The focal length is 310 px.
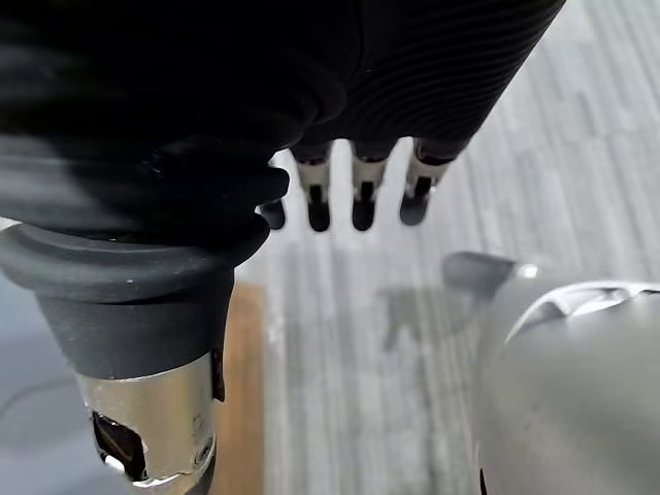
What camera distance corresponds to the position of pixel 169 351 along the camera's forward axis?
2.51 inches

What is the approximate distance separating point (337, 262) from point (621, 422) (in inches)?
17.58

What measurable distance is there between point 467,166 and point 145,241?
595 mm

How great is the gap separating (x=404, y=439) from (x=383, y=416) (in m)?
0.048

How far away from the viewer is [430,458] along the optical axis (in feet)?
1.635

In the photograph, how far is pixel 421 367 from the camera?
52.1cm

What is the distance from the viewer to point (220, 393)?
8.7 centimetres

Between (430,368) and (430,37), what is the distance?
0.534 metres

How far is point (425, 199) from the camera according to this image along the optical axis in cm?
14.7

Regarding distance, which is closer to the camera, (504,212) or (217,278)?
(217,278)

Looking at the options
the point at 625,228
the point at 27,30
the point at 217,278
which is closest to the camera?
the point at 27,30

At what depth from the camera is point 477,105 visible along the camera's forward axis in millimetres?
84

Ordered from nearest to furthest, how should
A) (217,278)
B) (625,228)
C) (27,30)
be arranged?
(27,30) < (217,278) < (625,228)

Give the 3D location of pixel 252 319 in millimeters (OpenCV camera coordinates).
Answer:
(-135, 115, 606)

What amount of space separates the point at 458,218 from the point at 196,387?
54.7 cm

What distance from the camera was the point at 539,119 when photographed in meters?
0.536

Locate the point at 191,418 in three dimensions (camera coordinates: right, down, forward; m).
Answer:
(-0.032, 0.039, 0.077)

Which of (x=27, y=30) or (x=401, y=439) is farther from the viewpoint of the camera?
(x=401, y=439)

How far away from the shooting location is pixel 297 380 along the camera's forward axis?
1.863ft

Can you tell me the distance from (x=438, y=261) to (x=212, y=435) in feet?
1.670

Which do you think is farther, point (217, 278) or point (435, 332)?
point (435, 332)

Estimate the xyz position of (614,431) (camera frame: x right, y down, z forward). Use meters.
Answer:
(0.156, 0.092, 0.163)

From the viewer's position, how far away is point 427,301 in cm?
53.4
